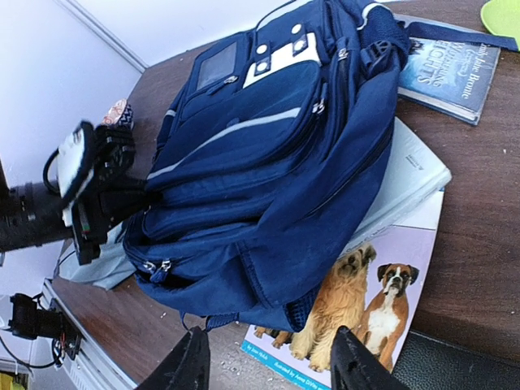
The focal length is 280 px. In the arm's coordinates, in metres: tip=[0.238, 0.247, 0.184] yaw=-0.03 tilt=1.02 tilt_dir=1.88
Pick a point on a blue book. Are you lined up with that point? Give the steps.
Blue book: pixel (447, 76)
Spot straight below the gripper: (356, 332)
Gap right in the picture ≈ 0.164 m
Gap up in the picture ≈ 0.242 m
Picture right, in the arm's axes = (cos(yaw), sin(yaw)) = (cos(-0.03), sin(-0.03)) = (1.000, -0.030)
Picture up, in the arm's axes = (-sin(yaw), cos(yaw)) = (0.030, 1.000)
Move = gap right × picture right + gap up × picture up = 0.164 × (1.000, -0.030) + 0.242 × (0.030, 1.000) = (0.171, 0.237) m
Target = tip + move = (0.238, 0.247) + (0.171, 0.237) = (0.409, 0.484) m
Length of the move = √(0.171² + 0.237²) = 0.292 m
Lined up (within 0.02 m)? 0.292 ≥ 0.02, so no
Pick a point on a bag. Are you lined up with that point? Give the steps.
Bag: pixel (206, 240)
Spot straight below the gripper: (356, 332)
Gap right in the picture ≈ -0.080 m
Gap up in the picture ≈ 0.072 m
Picture right, in the arm's axes = (cos(yaw), sin(yaw)) = (cos(-0.03), sin(-0.03)) = (1.000, -0.030)
Picture up, in the arm's axes = (-sin(yaw), cos(yaw)) = (0.030, 1.000)
Move = gap right × picture right + gap up × picture up = -0.080 × (1.000, -0.030) + 0.072 × (0.030, 1.000) = (-0.078, 0.074) m
Target = tip + move = (0.238, 0.247) + (-0.078, 0.074) = (0.160, 0.321) m
Length of the move = √((-0.078)² + 0.074²) = 0.108 m
Lined up (within 0.02 m)? 0.108 ≥ 0.02, so no
